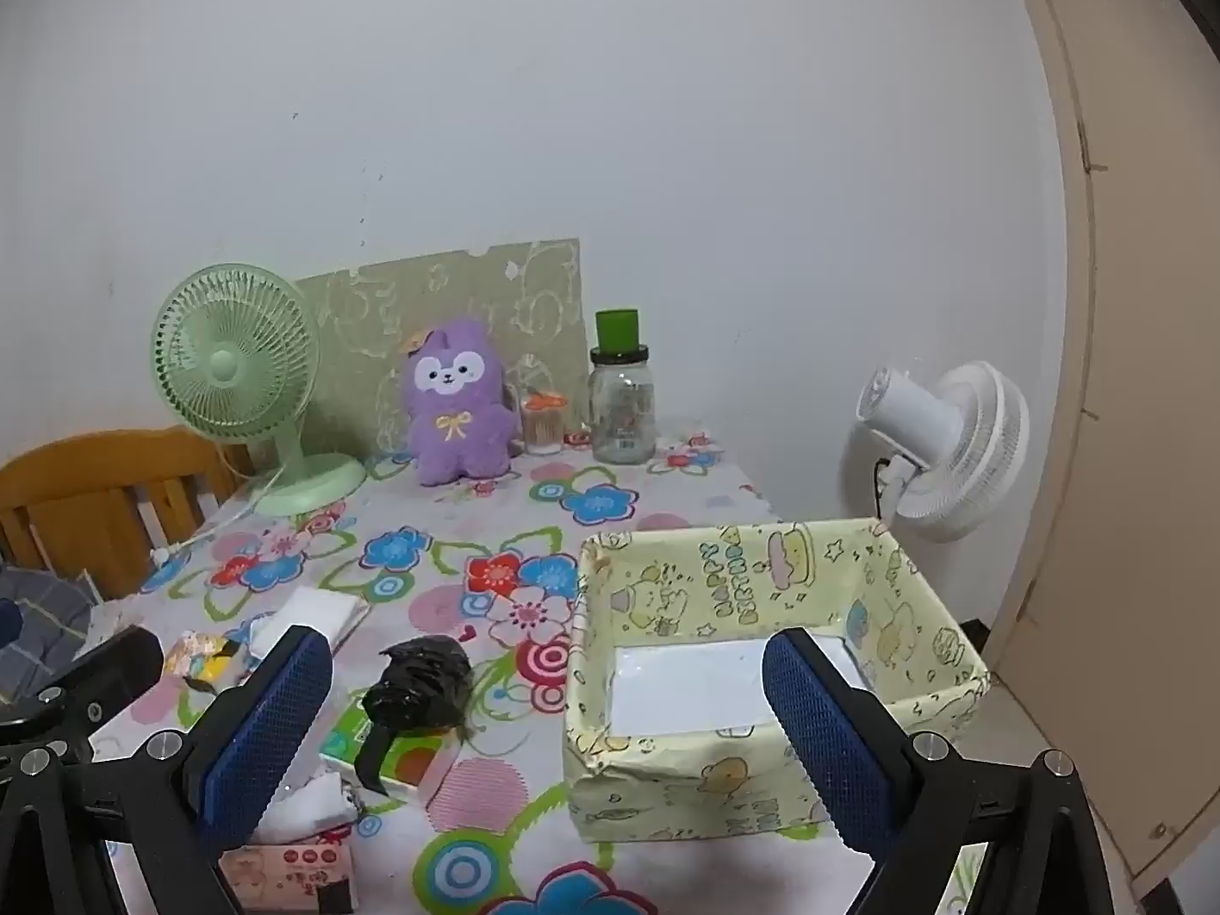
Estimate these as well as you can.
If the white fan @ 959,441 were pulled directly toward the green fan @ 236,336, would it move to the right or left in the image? left
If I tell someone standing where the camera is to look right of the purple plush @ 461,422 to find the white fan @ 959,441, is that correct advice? yes
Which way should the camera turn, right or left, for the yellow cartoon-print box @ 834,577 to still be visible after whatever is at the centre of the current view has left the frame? right
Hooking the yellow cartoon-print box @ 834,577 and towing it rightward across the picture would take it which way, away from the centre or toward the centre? away from the centre
